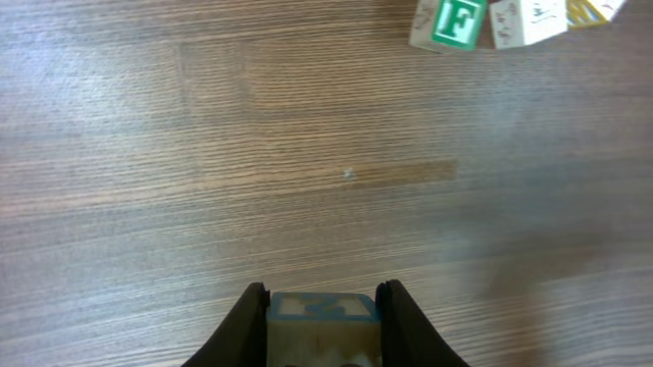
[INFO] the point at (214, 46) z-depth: 20.1 cm
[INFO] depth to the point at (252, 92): 21.3 cm
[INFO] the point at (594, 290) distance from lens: 32.4 cm
